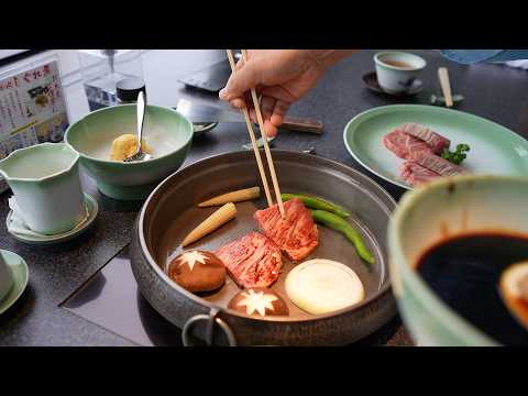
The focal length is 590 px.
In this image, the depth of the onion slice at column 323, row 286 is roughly 56.1 cm.
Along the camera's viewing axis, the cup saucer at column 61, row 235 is 57.8 cm out.
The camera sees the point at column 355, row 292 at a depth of 56.0 cm.
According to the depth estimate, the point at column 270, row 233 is 61.9 cm from the camera.
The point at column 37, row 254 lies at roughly 58.4 cm from the camera.
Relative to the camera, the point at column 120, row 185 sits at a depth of 63.5 cm.
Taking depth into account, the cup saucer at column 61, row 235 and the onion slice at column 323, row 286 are 26.3 cm apart.
